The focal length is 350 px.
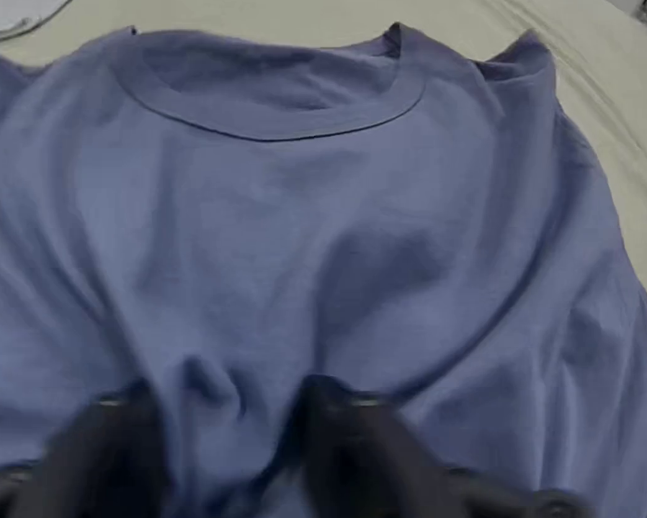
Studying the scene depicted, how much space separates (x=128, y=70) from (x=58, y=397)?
200mm

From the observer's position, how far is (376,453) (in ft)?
0.27

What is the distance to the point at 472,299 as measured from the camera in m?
0.16

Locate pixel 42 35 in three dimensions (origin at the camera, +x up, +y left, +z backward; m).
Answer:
(0.232, 0.278, -0.228)

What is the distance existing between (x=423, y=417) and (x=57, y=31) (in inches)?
17.17

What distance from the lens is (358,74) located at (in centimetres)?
21.8

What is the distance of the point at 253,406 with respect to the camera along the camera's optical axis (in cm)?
11.8

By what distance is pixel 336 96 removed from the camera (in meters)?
0.21

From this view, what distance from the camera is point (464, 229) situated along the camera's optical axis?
7.06 inches

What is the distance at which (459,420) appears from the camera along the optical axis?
13.8 cm

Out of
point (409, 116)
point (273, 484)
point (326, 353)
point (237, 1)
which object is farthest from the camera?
point (237, 1)

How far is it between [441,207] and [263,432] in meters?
0.14

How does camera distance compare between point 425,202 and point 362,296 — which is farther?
point 425,202

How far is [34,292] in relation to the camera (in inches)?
4.80

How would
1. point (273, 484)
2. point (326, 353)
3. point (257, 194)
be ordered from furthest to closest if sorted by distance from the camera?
point (257, 194), point (326, 353), point (273, 484)

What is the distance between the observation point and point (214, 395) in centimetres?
11.6

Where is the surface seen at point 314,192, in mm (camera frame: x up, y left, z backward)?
(32, 4, -170)

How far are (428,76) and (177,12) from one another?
241 mm

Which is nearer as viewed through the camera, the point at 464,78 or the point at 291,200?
the point at 291,200

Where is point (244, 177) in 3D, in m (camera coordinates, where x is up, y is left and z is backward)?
(0.040, 0.039, -0.169)

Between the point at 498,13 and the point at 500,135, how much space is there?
12.16 inches

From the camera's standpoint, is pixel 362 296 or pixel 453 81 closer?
pixel 362 296

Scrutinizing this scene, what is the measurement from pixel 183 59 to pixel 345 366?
210 mm
